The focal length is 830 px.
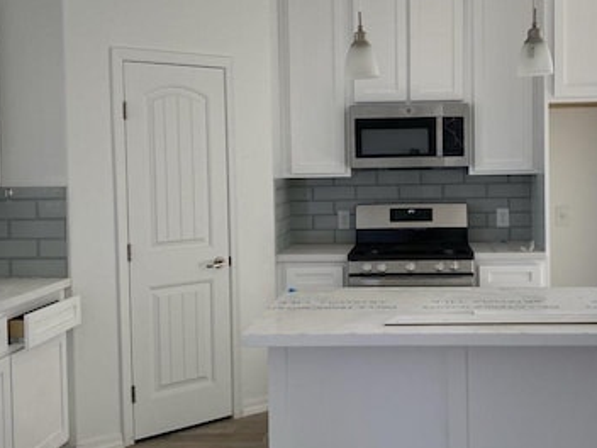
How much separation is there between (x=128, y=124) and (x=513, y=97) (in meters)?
2.20

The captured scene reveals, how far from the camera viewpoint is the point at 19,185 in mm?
4037

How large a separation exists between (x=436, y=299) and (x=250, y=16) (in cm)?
218

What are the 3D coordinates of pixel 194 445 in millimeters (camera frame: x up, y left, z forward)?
(-1099, 512, 4240)

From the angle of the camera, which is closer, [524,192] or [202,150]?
[202,150]

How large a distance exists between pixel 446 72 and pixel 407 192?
86 centimetres

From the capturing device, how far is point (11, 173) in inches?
159

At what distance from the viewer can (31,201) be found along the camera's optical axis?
4034 mm

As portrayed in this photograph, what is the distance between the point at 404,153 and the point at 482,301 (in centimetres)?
194

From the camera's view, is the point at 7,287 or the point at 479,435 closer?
the point at 479,435

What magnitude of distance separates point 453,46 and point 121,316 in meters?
2.41

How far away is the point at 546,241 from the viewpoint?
15.2 ft

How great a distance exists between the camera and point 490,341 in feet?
8.28

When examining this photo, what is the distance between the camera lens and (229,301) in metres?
4.60

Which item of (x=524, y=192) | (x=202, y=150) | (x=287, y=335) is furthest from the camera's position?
(x=524, y=192)

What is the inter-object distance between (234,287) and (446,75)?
1.75 m

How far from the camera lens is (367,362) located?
2.80 m

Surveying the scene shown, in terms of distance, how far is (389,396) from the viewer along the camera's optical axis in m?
2.79

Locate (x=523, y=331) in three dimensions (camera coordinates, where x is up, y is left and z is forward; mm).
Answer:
(-333, -693, 2533)

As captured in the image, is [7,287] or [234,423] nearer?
[7,287]

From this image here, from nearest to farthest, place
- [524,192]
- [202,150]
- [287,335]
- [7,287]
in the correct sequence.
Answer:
[287,335] → [7,287] → [202,150] → [524,192]

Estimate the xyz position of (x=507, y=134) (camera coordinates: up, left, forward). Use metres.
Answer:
(0.53, -1.24, 4.84)

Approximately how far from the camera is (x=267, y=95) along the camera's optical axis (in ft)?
15.4
